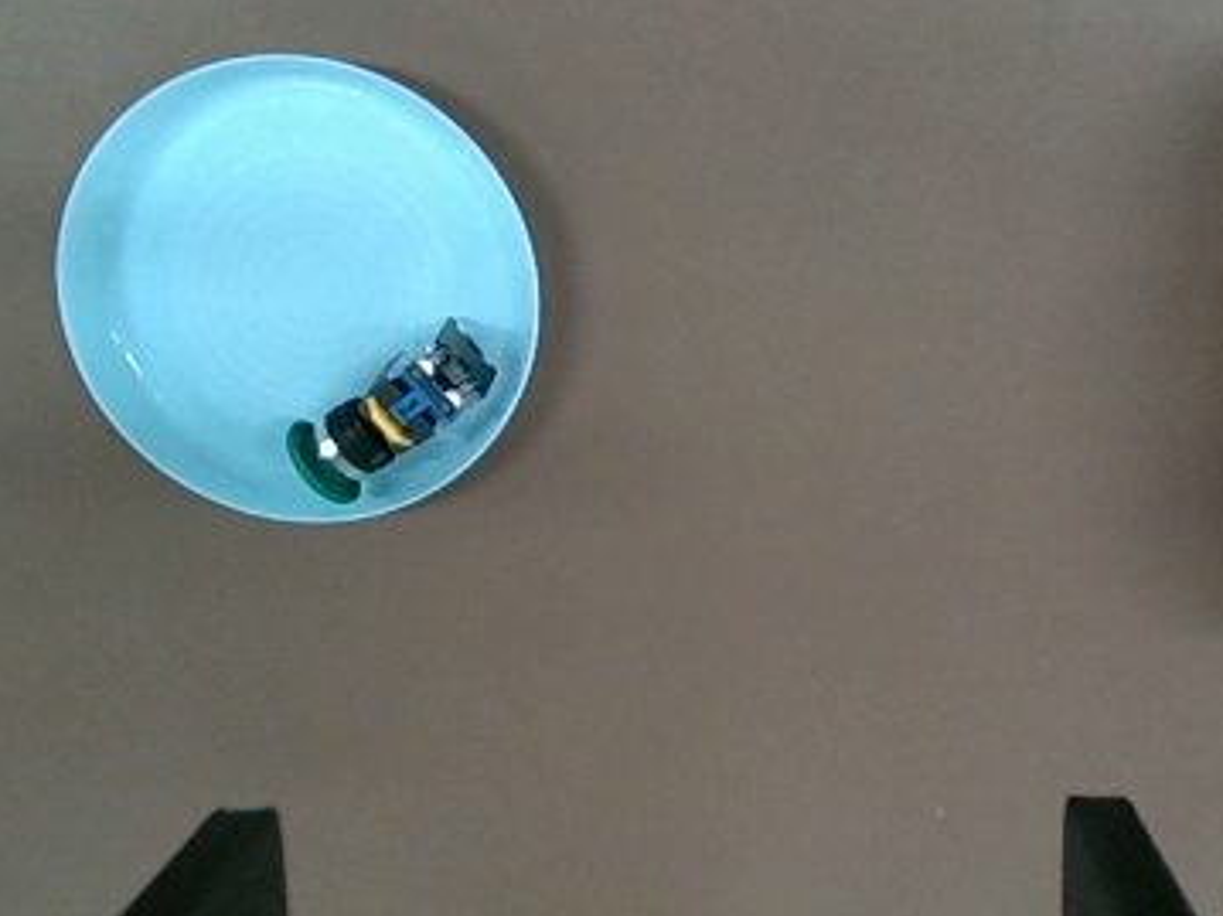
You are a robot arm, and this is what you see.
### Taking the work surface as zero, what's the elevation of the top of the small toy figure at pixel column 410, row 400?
~3.7 cm

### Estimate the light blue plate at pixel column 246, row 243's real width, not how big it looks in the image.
~18.5 cm

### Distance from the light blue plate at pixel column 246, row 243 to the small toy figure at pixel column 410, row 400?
~9.5 cm

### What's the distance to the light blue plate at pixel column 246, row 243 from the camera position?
~52.0 cm

